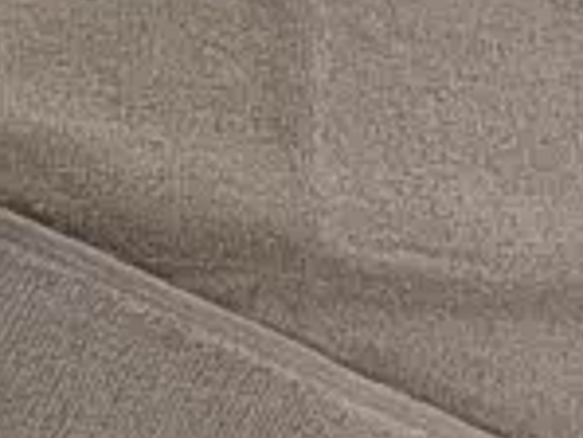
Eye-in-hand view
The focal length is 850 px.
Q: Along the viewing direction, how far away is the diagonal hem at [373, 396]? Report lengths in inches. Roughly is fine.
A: 11 inches, roughly.
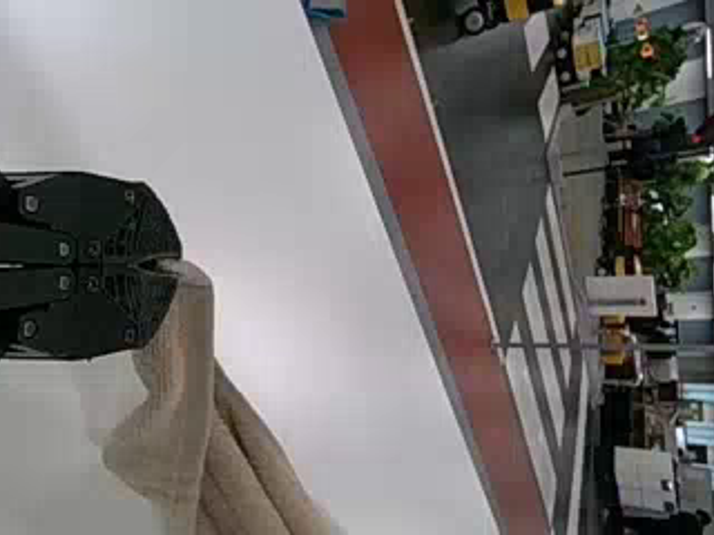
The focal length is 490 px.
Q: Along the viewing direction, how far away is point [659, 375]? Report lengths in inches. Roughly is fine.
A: 351 inches, roughly.
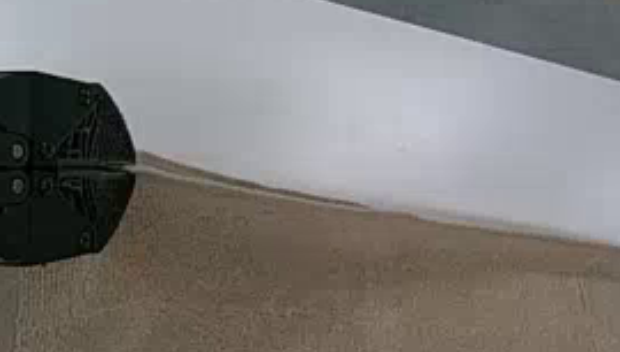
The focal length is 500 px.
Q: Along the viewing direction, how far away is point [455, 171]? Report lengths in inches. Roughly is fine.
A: 15 inches, roughly.
